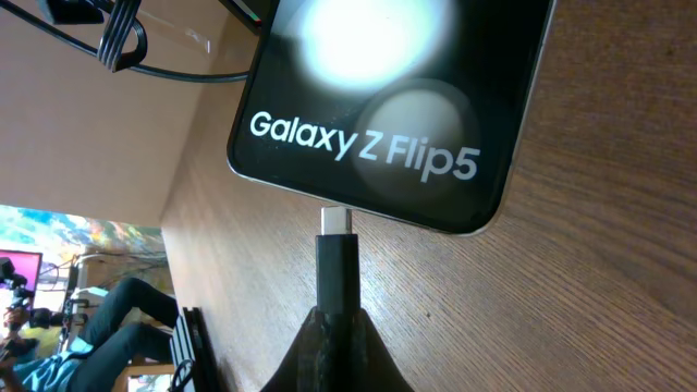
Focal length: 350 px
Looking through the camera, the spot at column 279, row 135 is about 3.6 inches away.
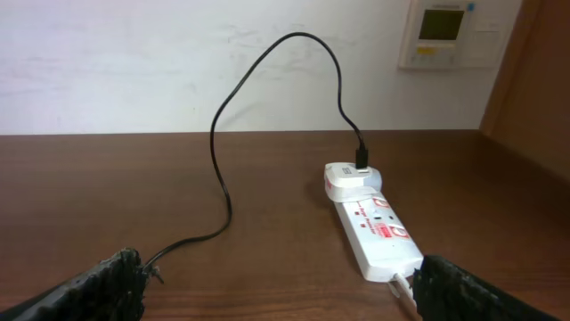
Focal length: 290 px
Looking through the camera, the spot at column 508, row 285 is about 11.7 inches away.
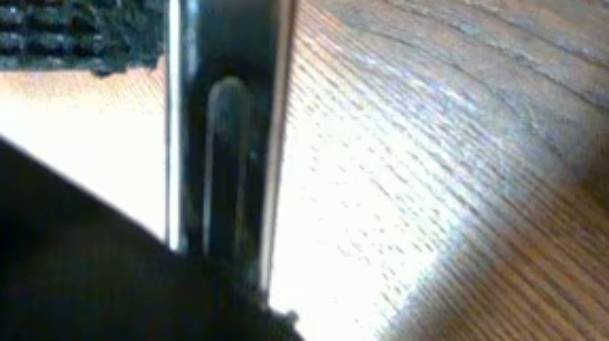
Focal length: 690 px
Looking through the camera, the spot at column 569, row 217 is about 4.6 inches away.
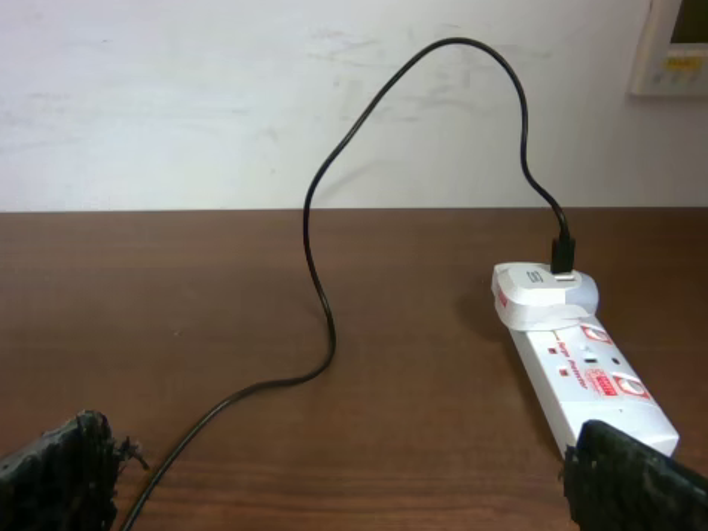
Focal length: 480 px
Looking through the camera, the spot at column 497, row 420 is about 12.5 inches away.
